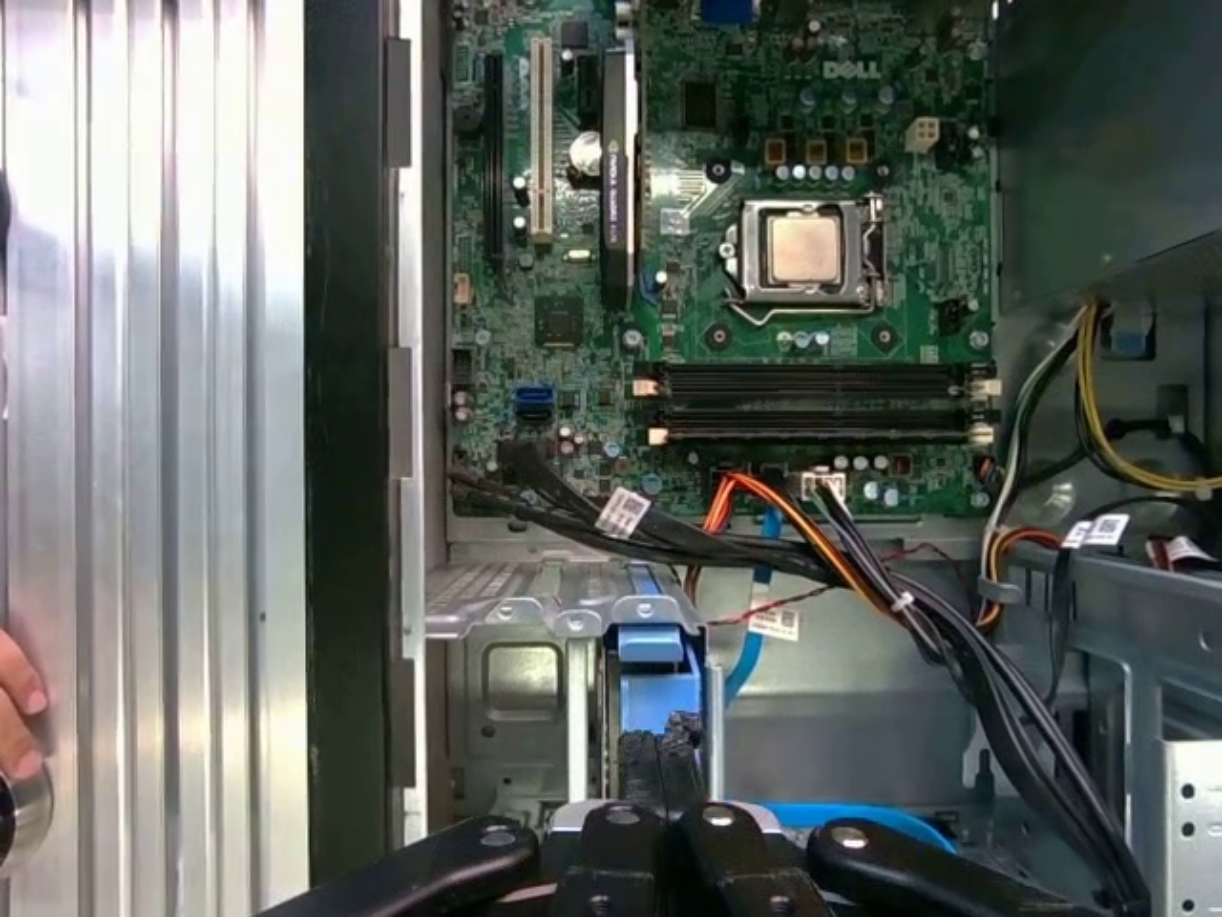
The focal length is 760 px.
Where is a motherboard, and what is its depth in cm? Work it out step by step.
Position in the image: (722, 201)
Endpoints: (451, 258), (991, 258)
Apparent size = 991 − 451 = 540 px
Real size ≈ 24.3 cm
Distance from the camera = focal length × real size / apparent size = 760 × 24.3 / 540 = 34.2 cm
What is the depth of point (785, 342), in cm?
33.8
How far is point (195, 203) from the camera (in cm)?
35.1
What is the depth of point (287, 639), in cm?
35.3
